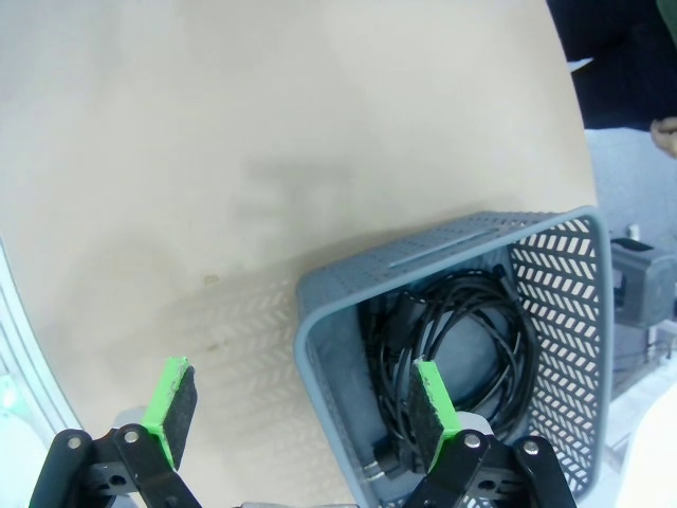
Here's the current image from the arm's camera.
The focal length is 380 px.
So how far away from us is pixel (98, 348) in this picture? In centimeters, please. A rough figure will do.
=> Roughly 29 cm.
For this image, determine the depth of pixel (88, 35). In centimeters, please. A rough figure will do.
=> I'd say 24 cm.
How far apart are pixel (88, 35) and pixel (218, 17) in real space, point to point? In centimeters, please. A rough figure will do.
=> roughly 12 cm
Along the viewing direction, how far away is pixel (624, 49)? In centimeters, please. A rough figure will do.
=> 47 cm from the camera.
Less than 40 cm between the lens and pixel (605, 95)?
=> no
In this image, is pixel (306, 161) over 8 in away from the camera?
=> yes
